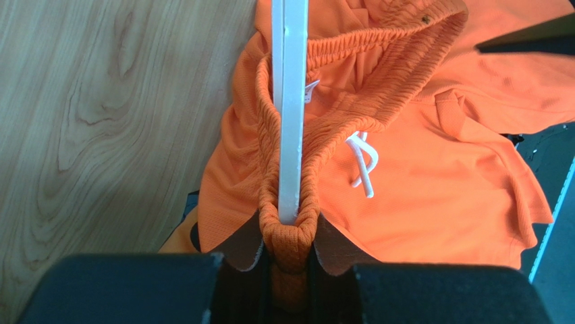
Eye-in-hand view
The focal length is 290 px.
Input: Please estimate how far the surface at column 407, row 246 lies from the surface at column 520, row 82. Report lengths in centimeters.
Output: 21.8
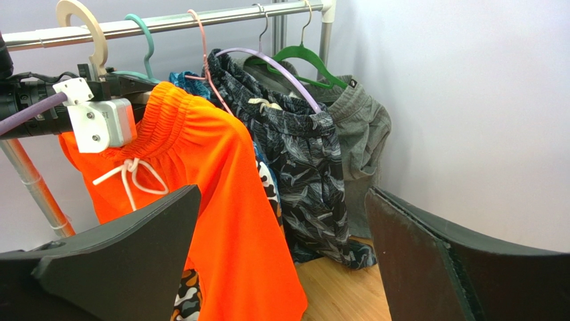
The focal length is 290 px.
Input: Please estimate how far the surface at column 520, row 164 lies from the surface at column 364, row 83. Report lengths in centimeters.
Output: 34.5
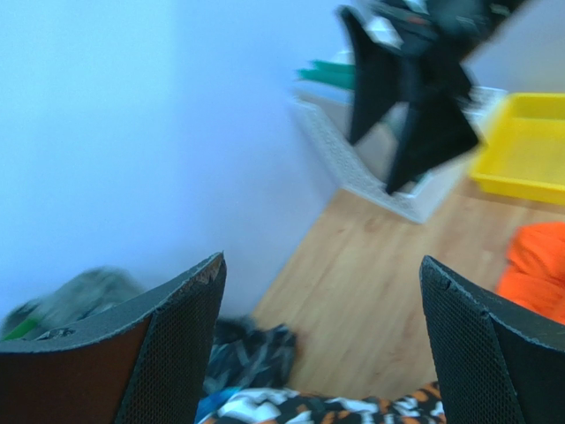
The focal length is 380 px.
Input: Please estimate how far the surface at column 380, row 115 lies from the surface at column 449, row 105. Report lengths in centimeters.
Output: 11.8
